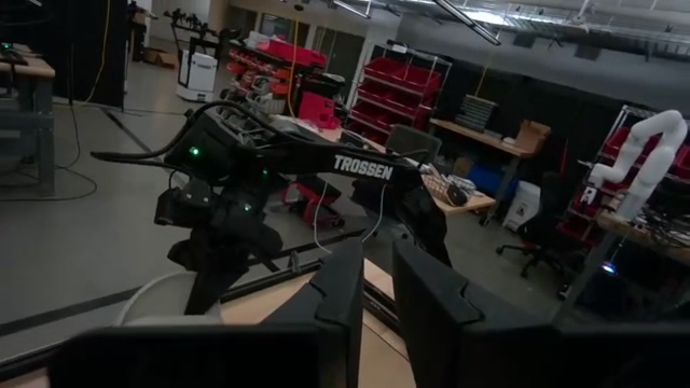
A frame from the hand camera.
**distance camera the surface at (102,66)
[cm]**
391.5 cm

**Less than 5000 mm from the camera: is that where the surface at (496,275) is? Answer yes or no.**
Yes

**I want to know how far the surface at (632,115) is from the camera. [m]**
3.754 m

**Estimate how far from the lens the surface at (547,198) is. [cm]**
355.7 cm

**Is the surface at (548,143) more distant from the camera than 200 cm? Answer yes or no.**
Yes

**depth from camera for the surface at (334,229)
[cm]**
312.7 cm

